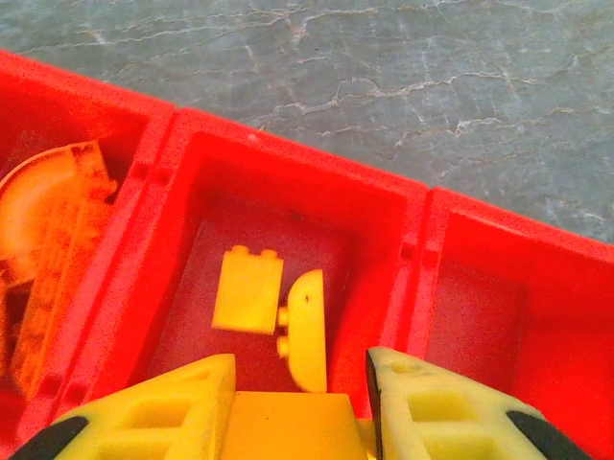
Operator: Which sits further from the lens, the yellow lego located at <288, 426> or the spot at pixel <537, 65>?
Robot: spot at pixel <537, 65>
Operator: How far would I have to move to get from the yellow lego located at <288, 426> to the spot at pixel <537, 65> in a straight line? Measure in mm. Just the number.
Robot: 344
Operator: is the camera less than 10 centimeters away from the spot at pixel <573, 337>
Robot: No.
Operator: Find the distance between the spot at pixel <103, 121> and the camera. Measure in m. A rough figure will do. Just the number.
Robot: 0.18
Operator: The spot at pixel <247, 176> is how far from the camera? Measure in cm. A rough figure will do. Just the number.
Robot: 20
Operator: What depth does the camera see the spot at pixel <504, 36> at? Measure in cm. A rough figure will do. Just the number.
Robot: 30
